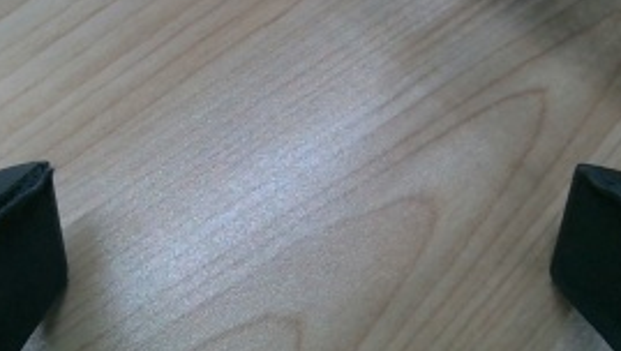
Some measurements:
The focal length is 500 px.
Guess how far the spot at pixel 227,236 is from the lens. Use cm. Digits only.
10.5
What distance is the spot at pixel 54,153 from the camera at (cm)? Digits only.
11.0
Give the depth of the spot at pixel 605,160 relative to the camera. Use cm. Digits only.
11.8
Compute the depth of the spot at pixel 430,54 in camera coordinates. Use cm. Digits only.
12.7
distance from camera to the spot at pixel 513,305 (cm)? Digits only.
10.4
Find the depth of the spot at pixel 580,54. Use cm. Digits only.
13.0
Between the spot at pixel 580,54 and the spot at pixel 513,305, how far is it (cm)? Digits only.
6.8
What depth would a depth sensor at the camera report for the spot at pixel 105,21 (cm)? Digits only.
12.5
